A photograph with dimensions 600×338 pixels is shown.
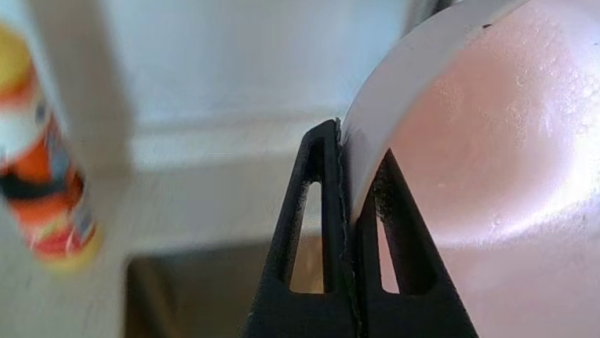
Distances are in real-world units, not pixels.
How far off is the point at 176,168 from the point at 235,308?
0.153 meters

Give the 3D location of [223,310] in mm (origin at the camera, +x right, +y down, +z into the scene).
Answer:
(-78, 142, 507)

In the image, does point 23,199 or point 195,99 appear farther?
point 195,99

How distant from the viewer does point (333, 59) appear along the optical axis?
514 millimetres

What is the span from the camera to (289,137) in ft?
1.707

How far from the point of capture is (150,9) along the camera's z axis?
0.437 metres

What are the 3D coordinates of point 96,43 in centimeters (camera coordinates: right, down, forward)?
(-18.3, -11.2, 44.6)

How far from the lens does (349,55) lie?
1.692 feet

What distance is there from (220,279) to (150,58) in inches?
8.52

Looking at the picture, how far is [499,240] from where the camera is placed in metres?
0.196

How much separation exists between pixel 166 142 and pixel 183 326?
7.41 inches

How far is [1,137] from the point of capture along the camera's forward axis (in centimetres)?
32.0

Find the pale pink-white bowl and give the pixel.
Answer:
(571,172)

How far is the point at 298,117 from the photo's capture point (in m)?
0.516

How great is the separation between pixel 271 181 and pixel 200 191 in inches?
2.66

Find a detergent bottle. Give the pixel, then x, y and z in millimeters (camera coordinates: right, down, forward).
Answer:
(5, 132), at (-190, -24, 319)

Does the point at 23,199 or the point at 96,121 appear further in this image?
the point at 96,121

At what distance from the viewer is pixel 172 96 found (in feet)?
1.611
